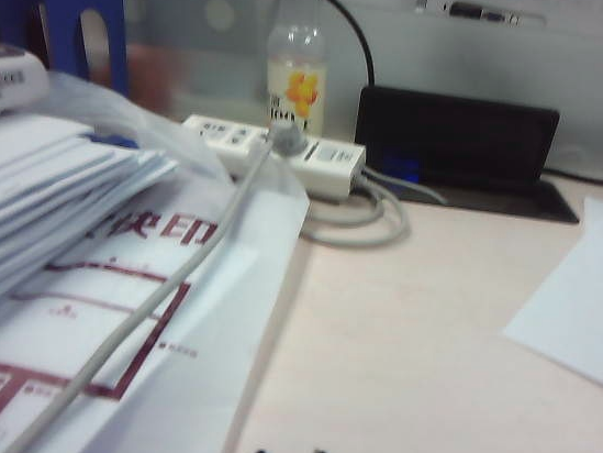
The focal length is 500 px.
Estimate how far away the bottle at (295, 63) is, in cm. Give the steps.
Real size ≈ 5.9 cm
Edges: (268, 63), (325, 63)
Apparent size = 325 − 268 = 57 px
Distance from the camera = focal length × real size / apparent size = 500 × 5.9 / 57 = 51.8 cm
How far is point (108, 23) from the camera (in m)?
0.541
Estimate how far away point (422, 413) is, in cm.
28.7
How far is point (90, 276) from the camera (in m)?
0.309
